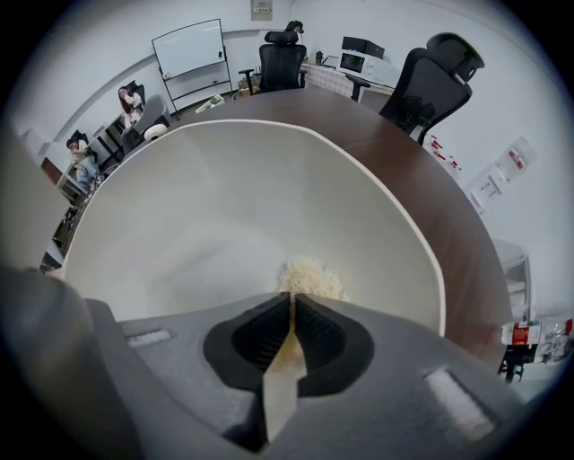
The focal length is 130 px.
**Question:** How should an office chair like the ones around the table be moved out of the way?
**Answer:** Hold it by the backrest or armrests and roll or slide it gently, without knocking the table.

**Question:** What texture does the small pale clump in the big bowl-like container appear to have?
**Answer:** Rough and stringy or crumbly

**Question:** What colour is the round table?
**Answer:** Dark brown

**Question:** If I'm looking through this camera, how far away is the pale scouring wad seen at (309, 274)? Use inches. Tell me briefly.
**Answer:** Somewhere near 5 inches.

